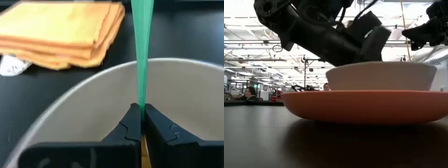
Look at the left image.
is the small white tag near 11,65 thinner than 0.02 meters across
Answer in JSON.
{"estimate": false}
So how far away from us is the small white tag near 11,65 in this picture, in metres? Answer in JSON.
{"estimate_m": 0.226}
